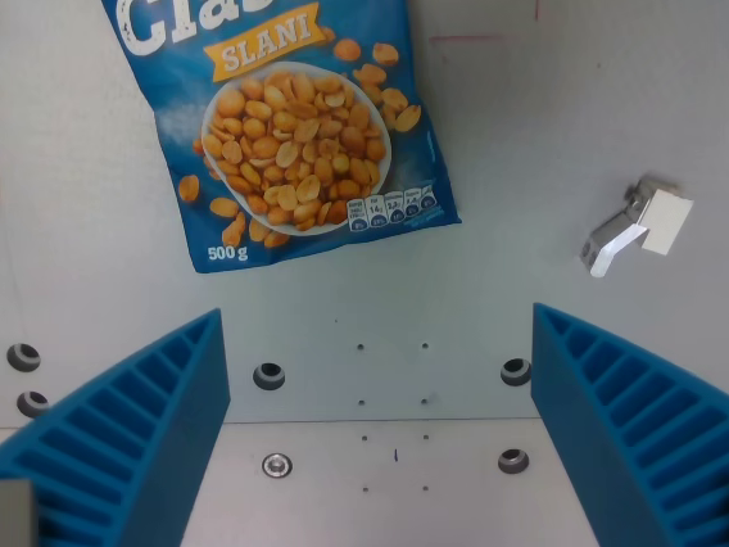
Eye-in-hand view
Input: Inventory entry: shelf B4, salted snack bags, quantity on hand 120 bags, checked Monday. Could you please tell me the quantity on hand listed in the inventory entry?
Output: The quantity on hand is 120 bags.
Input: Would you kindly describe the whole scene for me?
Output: A pale grey work surface with several holes in it is seen from above, with two blue ribbed gripper fingers reaching in from the lower corners. A blue snack bag lies near the top, partly out of view, and a small metal and white object sits on the right. Nothing is held between the fingers.
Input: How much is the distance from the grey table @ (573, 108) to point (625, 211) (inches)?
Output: 2.4
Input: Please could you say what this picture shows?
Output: It shows a blue gripper's open fingers over a pale surface with a blue bag of snacks and a small metal and white object on it.
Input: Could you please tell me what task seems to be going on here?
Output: Possibly picking up items from a table
